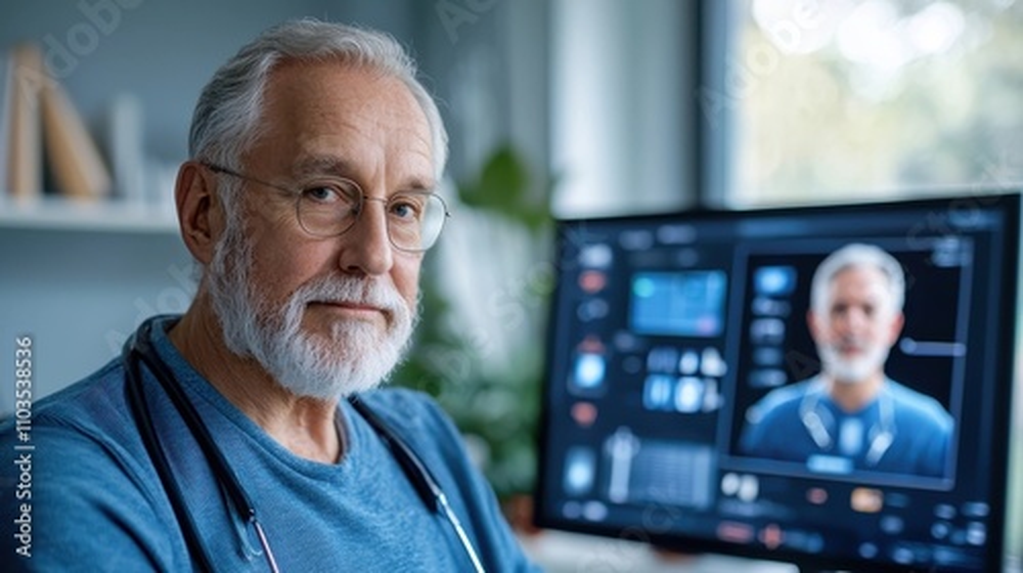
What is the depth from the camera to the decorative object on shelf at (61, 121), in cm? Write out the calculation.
Opposite edges: (32, 43), (32, 197)
Real size across the view: about 28.5 cm
Apparent size = 197 - 43 = 154 px
Focal length: about 1100 px
Depth = focal length * real size / apparent size = 1100 * 28.5 / 154 = 203.6 cm
